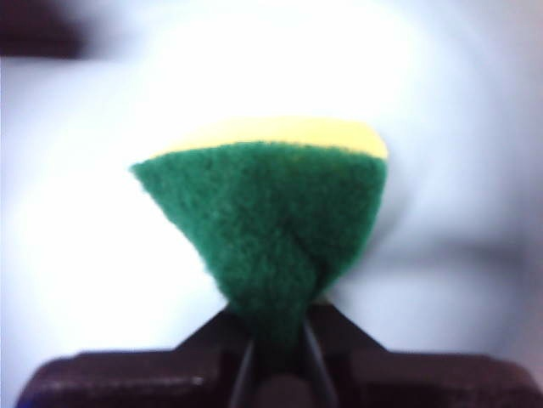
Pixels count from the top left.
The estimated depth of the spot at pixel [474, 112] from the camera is 16.3 cm.
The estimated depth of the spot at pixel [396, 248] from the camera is 16.3 cm.
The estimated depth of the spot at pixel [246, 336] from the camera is 8.6 cm.
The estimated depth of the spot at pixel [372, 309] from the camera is 16.2 cm.
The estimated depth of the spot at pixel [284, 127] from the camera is 15.3 cm.
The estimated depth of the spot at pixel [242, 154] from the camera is 9.8 cm.
